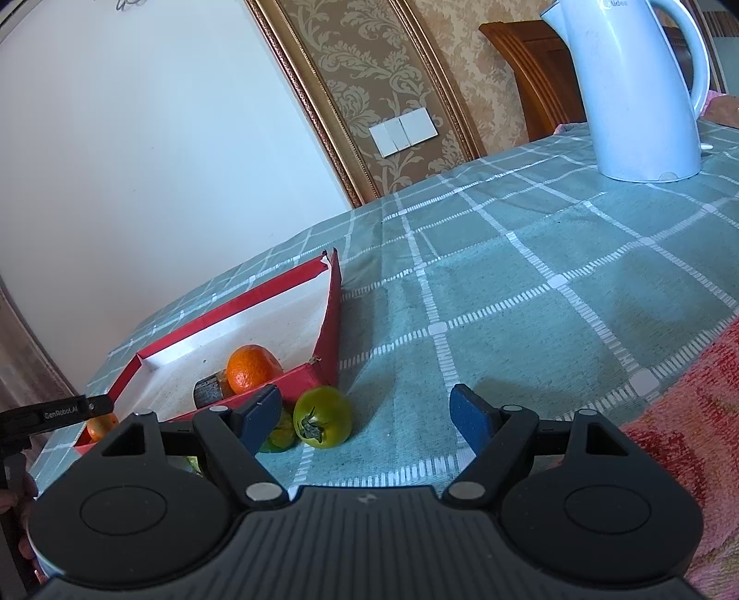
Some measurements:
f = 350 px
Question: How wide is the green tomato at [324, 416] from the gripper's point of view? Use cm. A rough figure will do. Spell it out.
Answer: three centimetres

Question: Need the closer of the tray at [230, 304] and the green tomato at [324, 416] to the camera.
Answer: the green tomato

